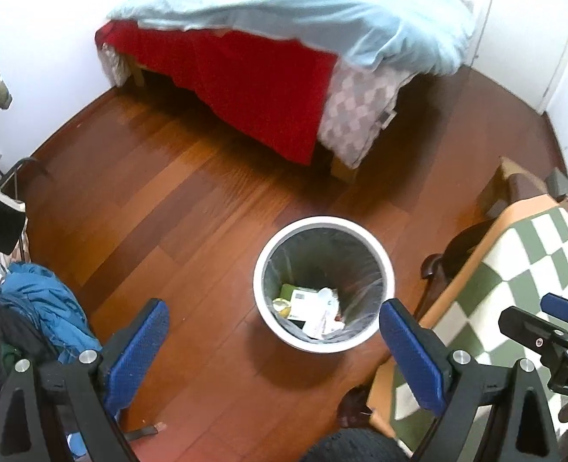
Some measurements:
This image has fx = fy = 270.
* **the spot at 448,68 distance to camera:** 21.7 inches.
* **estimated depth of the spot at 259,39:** 23.1 inches.
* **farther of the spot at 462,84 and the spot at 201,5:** The spot at 462,84.
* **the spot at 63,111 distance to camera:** 40.7 inches.
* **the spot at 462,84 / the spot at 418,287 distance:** 66.8 inches.
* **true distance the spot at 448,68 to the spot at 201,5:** 30.3 inches.
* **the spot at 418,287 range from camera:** 28.3 inches.
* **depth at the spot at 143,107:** 45.6 inches.
